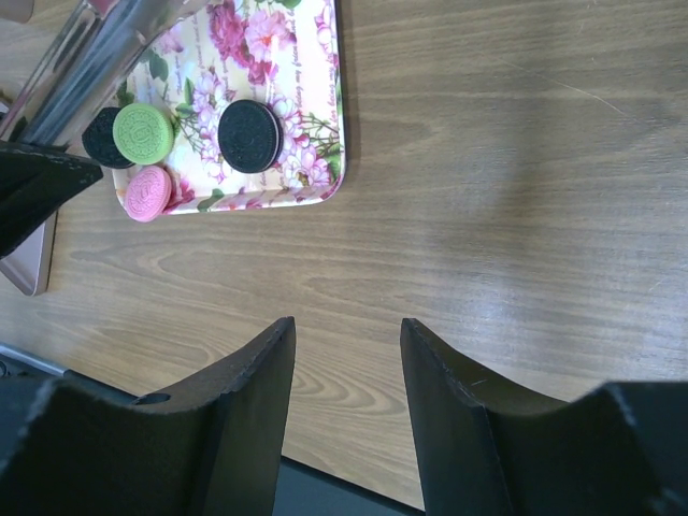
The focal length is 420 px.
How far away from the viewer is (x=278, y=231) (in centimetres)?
29.1

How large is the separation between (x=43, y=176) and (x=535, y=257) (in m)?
0.260

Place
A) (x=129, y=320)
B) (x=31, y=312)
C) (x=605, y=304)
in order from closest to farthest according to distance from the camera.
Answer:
(x=605, y=304)
(x=129, y=320)
(x=31, y=312)

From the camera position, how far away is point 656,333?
0.649ft

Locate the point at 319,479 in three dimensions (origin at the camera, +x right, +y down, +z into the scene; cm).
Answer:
(-2.2, 16.5, 31.5)

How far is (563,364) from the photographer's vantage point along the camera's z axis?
22.1cm

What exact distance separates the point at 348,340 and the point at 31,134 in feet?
0.721

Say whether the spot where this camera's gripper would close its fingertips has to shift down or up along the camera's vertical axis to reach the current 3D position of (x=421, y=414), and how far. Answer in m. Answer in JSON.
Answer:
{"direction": "down", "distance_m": 0.023}

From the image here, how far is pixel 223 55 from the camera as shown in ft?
0.912

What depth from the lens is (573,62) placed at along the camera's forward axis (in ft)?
0.630

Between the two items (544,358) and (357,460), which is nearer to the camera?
(544,358)

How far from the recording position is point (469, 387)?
8.1cm

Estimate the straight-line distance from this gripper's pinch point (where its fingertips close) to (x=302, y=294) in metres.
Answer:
0.146

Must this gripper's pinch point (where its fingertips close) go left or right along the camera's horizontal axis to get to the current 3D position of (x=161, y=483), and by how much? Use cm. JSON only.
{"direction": "left", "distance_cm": 2.3}

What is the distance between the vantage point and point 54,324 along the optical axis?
464 millimetres

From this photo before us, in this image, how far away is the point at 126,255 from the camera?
378 millimetres

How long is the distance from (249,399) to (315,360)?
218 millimetres

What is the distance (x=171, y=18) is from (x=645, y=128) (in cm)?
24.2

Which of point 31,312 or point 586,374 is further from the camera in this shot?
point 31,312

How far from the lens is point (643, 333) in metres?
0.200

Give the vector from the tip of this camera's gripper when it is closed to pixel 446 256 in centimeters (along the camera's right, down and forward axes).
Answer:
(5.7, -1.9, 8.9)

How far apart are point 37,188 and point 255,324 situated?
162 millimetres

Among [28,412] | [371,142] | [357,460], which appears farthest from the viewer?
[357,460]

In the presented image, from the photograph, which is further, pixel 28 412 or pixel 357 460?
pixel 357 460

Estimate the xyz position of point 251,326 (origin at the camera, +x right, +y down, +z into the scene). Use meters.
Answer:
(-0.075, 0.050, 0.321)

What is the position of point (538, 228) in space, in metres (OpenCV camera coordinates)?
(0.096, -0.017, 0.213)

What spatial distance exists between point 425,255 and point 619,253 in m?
0.097
